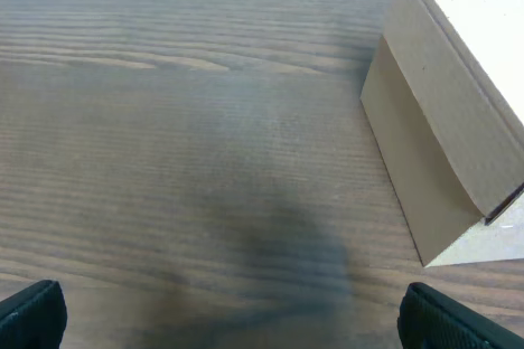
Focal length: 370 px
[request] how far do the fingers have to go forward to get to the box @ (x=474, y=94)
[A] 7.3 centimetres
[B] 11.7 centimetres
[C] 4.5 centimetres
[reply] [A] 7.3 centimetres
[request] Give me the side offset to the box, measured from the fingertips.
[A] left by 9.9 centimetres
[B] right by 9.9 centimetres
[reply] [B] right by 9.9 centimetres
